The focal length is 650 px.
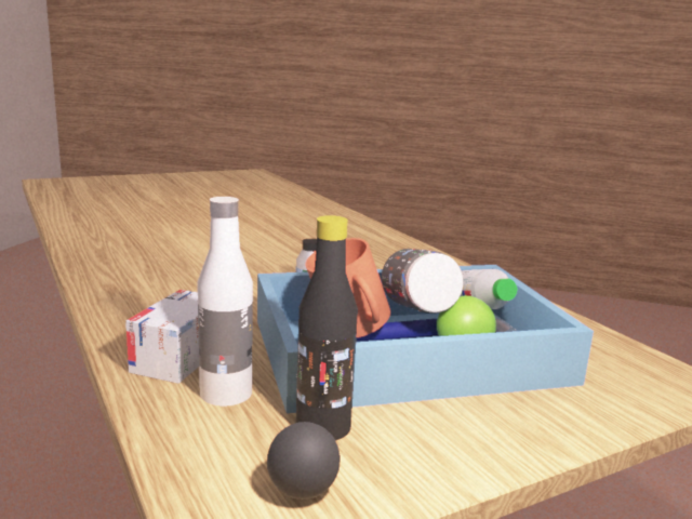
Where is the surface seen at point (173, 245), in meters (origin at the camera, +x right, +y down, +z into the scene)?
(-0.345, -0.027, 1.302)

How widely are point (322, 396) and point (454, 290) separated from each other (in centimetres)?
26.8

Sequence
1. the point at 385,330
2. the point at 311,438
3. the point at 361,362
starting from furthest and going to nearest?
the point at 385,330 > the point at 361,362 > the point at 311,438

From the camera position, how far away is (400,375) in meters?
0.747

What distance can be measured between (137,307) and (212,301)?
0.345 m

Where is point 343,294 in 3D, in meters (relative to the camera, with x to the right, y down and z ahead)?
(-0.003, 0.035, 0.639)

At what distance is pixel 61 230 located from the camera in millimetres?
1366

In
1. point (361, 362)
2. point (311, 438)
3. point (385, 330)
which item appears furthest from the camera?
point (385, 330)

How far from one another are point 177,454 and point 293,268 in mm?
591

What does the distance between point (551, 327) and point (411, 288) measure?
20.0 cm

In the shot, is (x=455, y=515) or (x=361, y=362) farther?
(x=361, y=362)

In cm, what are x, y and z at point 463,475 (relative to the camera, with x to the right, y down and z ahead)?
(11.4, 21.0, 63.3)

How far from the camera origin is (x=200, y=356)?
2.394ft

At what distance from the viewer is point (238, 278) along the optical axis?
69.9 cm

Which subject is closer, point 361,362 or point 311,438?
point 311,438

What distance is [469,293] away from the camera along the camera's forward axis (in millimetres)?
909

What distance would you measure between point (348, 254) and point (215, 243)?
235 mm

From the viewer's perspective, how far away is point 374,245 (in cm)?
137.0

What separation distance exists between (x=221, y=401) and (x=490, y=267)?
1.609 feet

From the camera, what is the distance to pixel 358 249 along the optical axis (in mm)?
866

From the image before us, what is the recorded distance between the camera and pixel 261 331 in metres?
0.922

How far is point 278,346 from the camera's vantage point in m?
0.766
